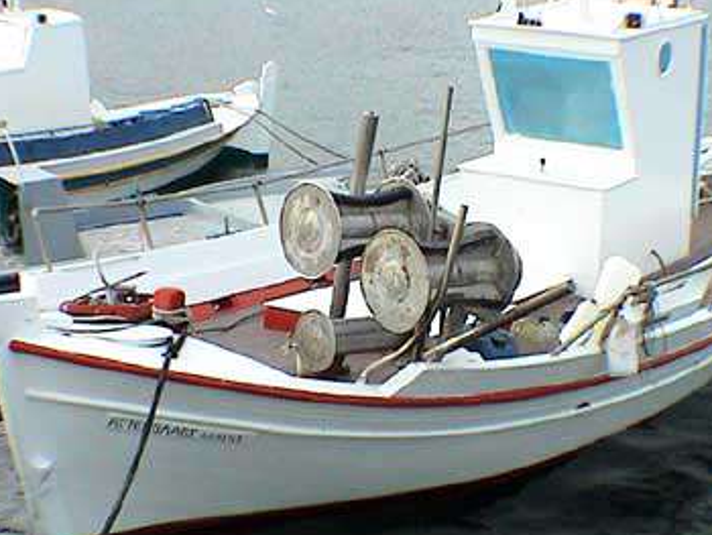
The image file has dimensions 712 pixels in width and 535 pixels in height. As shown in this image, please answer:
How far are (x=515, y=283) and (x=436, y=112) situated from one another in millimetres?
20079

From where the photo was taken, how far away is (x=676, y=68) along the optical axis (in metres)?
10.6

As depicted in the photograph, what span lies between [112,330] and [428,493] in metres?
2.77

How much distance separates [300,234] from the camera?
340 inches

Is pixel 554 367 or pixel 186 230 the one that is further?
pixel 186 230

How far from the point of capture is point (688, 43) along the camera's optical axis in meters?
10.7

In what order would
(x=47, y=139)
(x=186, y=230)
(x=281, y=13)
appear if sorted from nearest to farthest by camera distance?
(x=186, y=230), (x=47, y=139), (x=281, y=13)

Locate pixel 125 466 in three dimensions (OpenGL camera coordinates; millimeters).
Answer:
(-1582, -1370, -8144)

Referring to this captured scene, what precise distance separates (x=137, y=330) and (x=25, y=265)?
6021mm

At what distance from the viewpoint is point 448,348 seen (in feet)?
27.8

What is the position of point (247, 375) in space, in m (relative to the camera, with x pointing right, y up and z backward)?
(-0.74, -0.74, -8.06)

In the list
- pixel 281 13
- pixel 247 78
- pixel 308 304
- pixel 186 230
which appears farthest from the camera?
pixel 281 13

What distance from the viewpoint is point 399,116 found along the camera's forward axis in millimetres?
28143

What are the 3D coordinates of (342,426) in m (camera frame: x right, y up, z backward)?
(-0.09, -1.12, -8.28)

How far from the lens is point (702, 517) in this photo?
380 inches

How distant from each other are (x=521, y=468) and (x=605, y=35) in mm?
3695

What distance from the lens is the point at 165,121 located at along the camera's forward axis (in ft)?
68.2

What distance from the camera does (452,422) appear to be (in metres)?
8.72

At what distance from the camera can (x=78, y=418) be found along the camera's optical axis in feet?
26.0

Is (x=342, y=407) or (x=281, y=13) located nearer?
(x=342, y=407)

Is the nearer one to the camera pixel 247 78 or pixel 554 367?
pixel 554 367

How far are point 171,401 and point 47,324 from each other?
56.6 inches

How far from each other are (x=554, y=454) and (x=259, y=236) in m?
3.27
